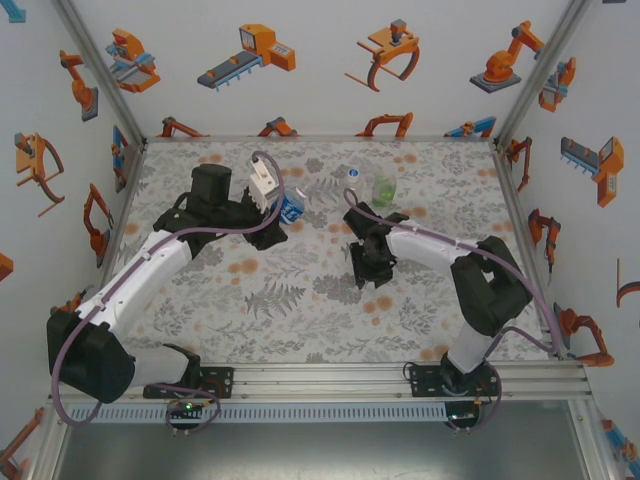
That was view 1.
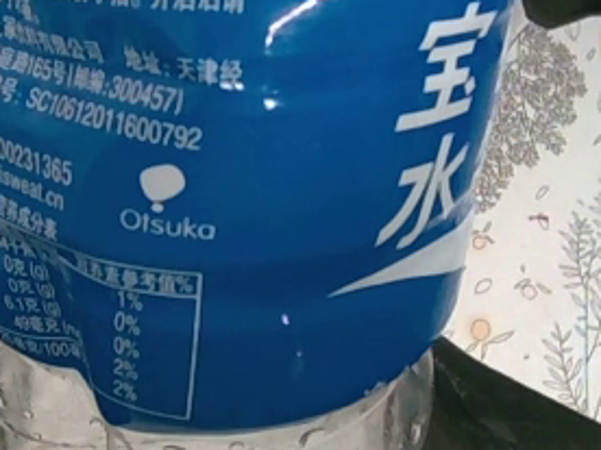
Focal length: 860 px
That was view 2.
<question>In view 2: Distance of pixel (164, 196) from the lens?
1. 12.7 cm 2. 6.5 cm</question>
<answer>2. 6.5 cm</answer>
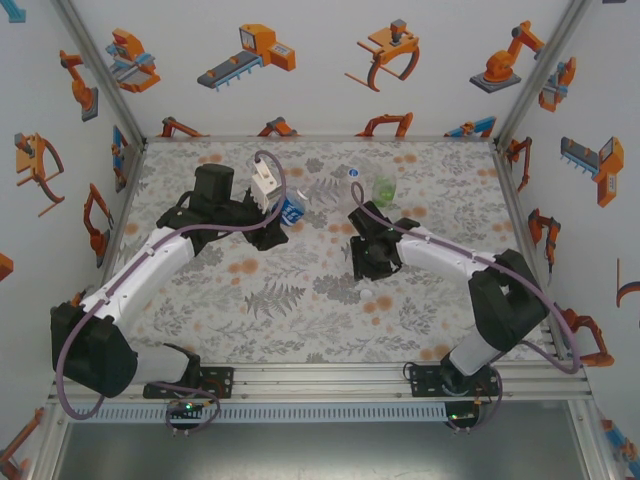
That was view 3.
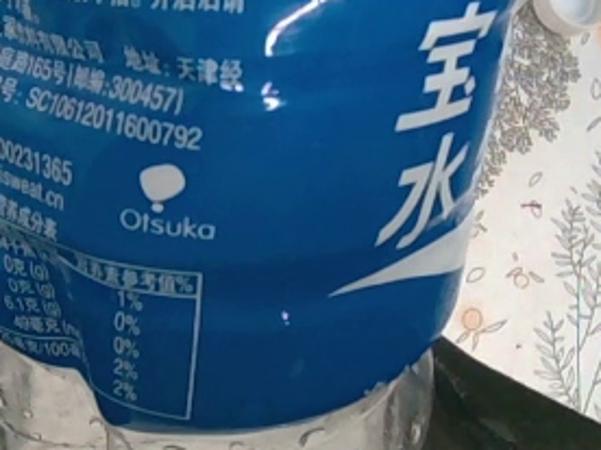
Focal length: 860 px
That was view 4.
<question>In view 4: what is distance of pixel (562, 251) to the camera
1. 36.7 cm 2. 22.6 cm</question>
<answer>1. 36.7 cm</answer>
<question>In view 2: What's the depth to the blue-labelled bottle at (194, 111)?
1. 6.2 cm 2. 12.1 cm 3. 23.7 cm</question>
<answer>1. 6.2 cm</answer>
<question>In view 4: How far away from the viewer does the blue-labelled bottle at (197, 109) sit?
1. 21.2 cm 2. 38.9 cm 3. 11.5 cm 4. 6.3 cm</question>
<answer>4. 6.3 cm</answer>
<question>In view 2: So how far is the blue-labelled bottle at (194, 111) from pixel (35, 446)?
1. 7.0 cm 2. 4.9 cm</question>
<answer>2. 4.9 cm</answer>
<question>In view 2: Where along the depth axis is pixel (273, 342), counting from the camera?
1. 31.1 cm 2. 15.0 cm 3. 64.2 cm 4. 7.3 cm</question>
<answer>4. 7.3 cm</answer>
